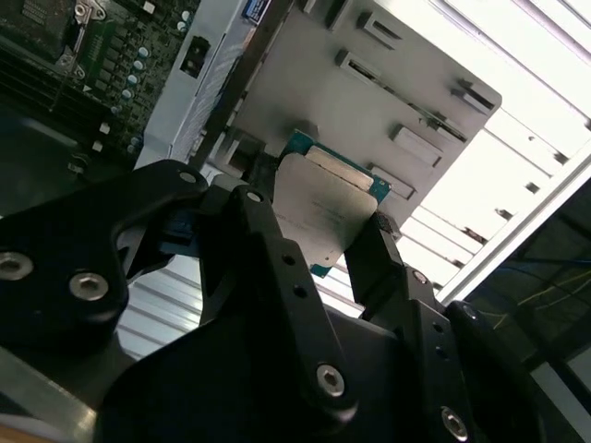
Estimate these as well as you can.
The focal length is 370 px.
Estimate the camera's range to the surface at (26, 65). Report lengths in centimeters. 32.3 cm.
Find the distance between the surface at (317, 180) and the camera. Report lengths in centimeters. 14.1 cm.
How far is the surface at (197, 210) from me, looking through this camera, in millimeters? 105 mm.
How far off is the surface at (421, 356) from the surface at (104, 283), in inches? 2.7 in.
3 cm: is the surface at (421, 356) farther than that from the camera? Yes.
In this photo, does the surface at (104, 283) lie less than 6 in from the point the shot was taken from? Yes.
